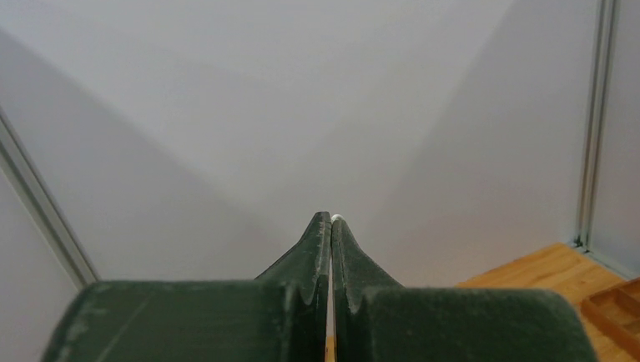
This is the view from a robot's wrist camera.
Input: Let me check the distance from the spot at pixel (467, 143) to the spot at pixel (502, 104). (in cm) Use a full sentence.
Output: In the real scene, the spot at pixel (467, 143) and the spot at pixel (502, 104) are separated by 11.9 cm, point to point.
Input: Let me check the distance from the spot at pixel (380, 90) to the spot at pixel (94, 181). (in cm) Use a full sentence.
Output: In the real scene, the spot at pixel (380, 90) and the spot at pixel (94, 181) are separated by 55.3 cm, point to point.
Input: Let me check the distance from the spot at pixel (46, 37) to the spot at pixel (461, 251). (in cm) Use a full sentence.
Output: In the real scene, the spot at pixel (46, 37) and the spot at pixel (461, 251) are separated by 96.0 cm, point to point.
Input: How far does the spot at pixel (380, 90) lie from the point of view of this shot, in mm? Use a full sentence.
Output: The spot at pixel (380, 90) sits 720 mm from the camera.
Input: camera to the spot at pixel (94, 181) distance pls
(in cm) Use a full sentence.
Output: The range from the camera to the spot at pixel (94, 181) is 63.8 cm.
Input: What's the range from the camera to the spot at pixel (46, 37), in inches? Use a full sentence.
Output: The depth of the spot at pixel (46, 37) is 21.7 in.
